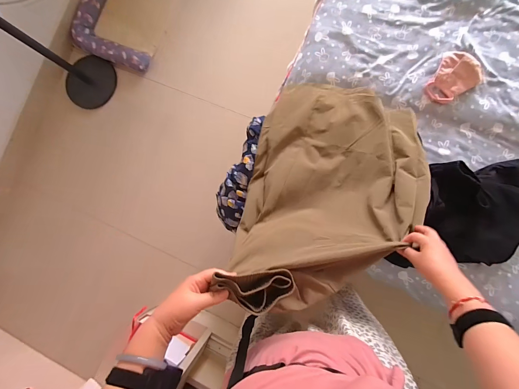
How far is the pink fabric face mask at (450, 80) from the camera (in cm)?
72.9
